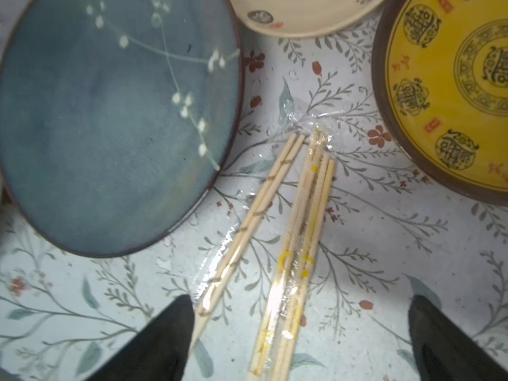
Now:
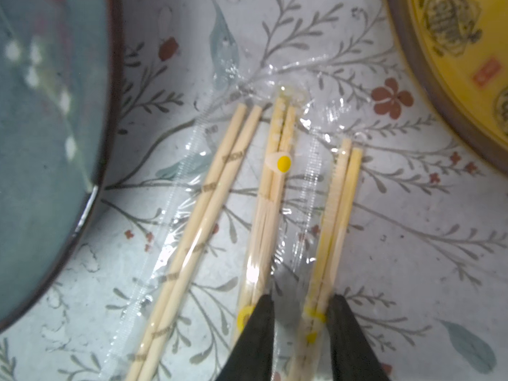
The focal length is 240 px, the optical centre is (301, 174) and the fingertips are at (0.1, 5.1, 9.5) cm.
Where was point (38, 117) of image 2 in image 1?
[184, 132]
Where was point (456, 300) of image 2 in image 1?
[415, 262]
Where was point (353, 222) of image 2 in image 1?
[353, 207]
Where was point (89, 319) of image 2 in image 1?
[186, 255]
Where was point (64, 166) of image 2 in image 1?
[198, 158]
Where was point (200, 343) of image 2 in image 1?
[252, 277]
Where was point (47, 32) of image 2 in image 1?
[197, 90]
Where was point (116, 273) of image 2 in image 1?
[207, 227]
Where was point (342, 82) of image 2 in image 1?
[351, 125]
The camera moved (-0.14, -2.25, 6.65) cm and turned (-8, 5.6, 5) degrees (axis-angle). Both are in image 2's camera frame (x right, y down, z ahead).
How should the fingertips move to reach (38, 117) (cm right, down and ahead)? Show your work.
In image 1: (184, 132)
Lens distortion: small
With the camera's turn undone = (184, 132) rotated by (8, -5.6, -5) degrees = (144, 105)
Shift in x = 144 - 38 = 106 px
Pixels from centre = 144 - 301 = -157 px
Depth = (focal length * move right - pixels from centre * move ahead) / shift = (240 * (-0.14) - (-157) * 6.65) / 106 = (-33.6 - (-1044.05)) / 106 = 1010.45 / 106 = 9.5 cm
Right of the camera: about -10.5 cm
Down from the camera: about -2.1 cm
From the fingertips = (right, down, depth) - fingertips = (-10.5, -2.1, 9.5) - (0.1, 5.1, 9.5) = (-10.6, -7.2, 0.0) cm
Between the fingers? no
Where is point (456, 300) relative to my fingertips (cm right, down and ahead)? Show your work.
In image 1: (415, 262)
Lens distortion: small
With the camera's turn undone = (415, 262) rotated by (8, -5.6, -5) degrees = (389, 215)
Shift in y = 215 - 300 = -85 px
Pixels from centre = 215 - 174 = 41 px
Depth = (focal length * move down - pixels from centre * move ahead) / shift = (240 * (-2.25) - 41 * 6.65) / (-85) = (-540 - 272.65) / (-85) = -812.65 / (-85) = 9.6 cm
Right of the camera: about 6.2 cm
Down from the camera: about 4.7 cm
From the fingertips = (right, down, depth) - fingertips = (6.2, 4.7, 9.6) - (0.1, 5.1, 9.5) = (6.1, -0.4, 0.1) cm
Between the fingers? no
